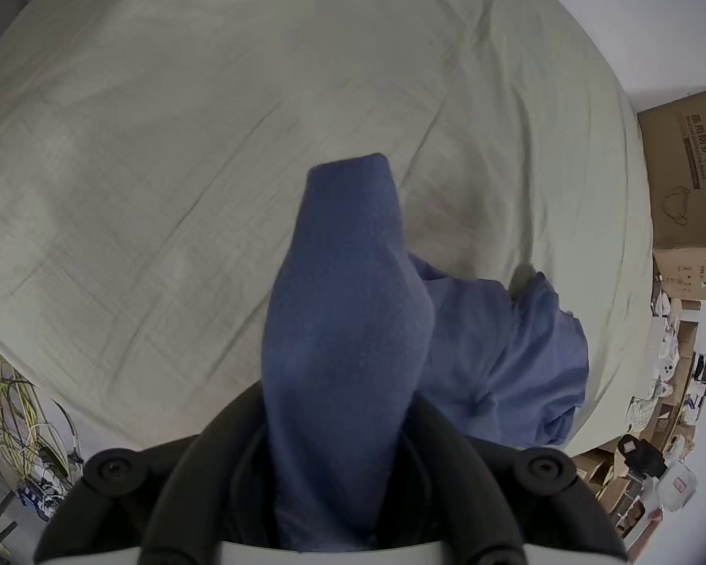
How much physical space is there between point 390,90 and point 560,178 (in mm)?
254

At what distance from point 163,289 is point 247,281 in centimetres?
5.8

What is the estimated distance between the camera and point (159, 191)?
14.4 cm

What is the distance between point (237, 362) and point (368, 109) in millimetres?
209

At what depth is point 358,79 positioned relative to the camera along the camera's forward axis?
0.181m

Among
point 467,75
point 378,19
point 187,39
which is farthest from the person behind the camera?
point 467,75

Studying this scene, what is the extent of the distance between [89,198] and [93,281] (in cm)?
5.9

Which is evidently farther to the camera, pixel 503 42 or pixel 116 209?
pixel 503 42

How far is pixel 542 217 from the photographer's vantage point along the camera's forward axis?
0.262 meters

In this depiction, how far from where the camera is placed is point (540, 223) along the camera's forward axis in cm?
26.1

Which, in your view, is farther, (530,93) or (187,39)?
(530,93)

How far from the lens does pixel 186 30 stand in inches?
5.14

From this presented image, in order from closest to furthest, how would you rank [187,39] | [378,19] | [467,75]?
[187,39]
[378,19]
[467,75]

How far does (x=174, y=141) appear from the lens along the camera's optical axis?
0.144 meters

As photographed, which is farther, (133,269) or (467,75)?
(467,75)

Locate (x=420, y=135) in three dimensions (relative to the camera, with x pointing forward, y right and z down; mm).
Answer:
(202, 58, -119)

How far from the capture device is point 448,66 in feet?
0.685

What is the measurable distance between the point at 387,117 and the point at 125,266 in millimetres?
222

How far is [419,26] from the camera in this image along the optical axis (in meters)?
0.196

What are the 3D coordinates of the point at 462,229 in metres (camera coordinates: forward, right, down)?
(0.221, 0.093, -0.043)

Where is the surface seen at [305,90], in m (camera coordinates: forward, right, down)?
(0.169, -0.033, -0.141)

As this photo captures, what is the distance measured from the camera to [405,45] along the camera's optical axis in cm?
19.2

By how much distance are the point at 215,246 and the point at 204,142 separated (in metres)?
0.073
